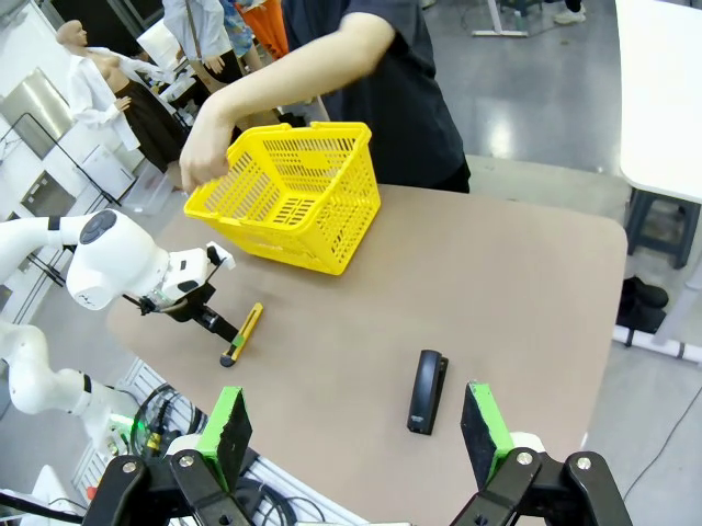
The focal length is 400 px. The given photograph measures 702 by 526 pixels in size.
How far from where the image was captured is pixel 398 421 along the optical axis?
561 mm

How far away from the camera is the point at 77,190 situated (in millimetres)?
3614

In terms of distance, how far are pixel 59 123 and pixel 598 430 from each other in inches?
195.12

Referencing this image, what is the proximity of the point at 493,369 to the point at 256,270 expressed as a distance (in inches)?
21.36

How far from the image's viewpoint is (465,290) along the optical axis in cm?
63.6

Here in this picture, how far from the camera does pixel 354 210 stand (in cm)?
72.0

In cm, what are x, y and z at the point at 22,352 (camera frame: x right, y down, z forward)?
(-72.5, 17.1, 65.3)

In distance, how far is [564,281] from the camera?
0.573 m

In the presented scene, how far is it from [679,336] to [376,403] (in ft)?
4.271

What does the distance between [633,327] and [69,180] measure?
4.880 m

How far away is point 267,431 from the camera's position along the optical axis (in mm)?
633

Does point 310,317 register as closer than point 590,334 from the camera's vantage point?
No

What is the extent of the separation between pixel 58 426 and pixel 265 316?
2.651 metres

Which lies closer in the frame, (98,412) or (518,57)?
(98,412)

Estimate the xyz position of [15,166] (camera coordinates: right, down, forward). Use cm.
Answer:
(-345.0, -112.4, 293.8)

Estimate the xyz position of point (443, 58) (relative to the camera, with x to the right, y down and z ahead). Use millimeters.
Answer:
(750, -1753, 2842)

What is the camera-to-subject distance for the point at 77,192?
3.621 metres

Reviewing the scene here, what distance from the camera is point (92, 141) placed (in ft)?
11.801

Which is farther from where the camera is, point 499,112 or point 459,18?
point 459,18

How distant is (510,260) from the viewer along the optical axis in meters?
0.632

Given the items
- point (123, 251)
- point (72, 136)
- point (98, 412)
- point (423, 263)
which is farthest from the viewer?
point (72, 136)

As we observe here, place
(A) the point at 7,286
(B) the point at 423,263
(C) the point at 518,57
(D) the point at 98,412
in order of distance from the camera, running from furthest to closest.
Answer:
(A) the point at 7,286 > (C) the point at 518,57 > (D) the point at 98,412 > (B) the point at 423,263

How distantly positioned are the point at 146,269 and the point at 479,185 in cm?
180.5
